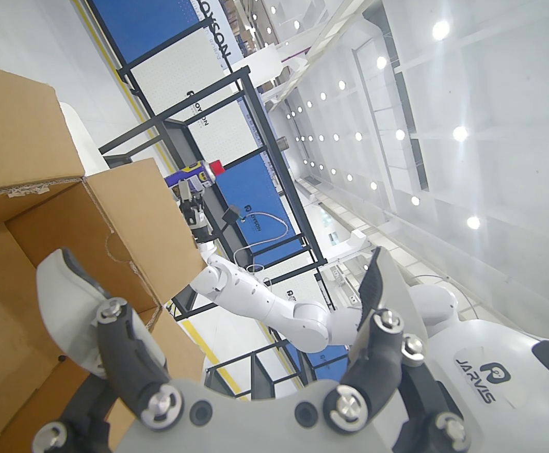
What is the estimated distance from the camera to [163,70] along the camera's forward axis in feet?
8.615

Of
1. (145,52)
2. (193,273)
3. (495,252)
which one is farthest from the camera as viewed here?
(495,252)

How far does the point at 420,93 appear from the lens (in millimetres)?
4560

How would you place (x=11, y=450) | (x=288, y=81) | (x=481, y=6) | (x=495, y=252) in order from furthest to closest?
(x=288, y=81), (x=495, y=252), (x=481, y=6), (x=11, y=450)

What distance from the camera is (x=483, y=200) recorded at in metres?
4.376

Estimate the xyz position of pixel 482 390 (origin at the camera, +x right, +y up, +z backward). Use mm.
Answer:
(278, -216, -314)

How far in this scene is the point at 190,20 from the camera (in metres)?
2.510

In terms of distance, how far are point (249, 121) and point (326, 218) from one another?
4.395 meters

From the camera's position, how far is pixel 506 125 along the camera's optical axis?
11.952ft

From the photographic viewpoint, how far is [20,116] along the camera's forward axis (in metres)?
0.228

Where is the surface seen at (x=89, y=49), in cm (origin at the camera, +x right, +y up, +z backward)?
(-171.1, 165.4, -212.5)

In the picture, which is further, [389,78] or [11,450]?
[389,78]

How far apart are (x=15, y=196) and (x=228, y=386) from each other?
79.85 inches

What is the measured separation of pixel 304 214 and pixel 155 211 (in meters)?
0.691

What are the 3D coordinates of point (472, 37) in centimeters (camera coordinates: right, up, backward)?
(278.5, 264.3, -347.9)

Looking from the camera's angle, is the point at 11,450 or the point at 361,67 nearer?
the point at 11,450

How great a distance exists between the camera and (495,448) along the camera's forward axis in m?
0.260

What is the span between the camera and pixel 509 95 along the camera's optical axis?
3.452m

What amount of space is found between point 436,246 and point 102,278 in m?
6.352

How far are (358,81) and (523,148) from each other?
10.520ft

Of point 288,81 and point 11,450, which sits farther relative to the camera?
point 288,81

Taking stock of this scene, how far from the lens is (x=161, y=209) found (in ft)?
1.393

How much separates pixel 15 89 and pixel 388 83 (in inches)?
232.01
